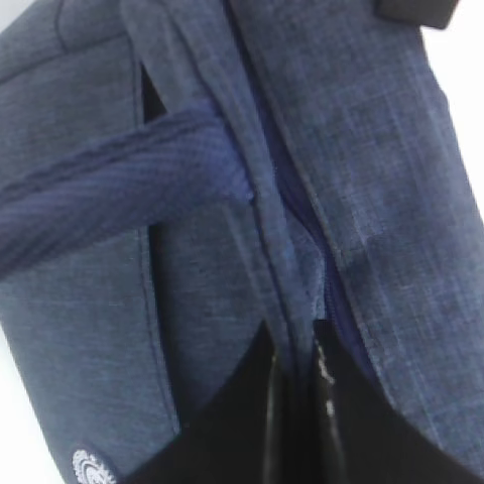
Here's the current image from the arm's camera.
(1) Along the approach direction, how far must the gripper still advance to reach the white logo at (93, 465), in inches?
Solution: 0.7 in
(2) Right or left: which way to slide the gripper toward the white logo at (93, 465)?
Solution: Left
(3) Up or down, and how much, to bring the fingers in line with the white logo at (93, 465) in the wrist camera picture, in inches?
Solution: Down: 1.9 in
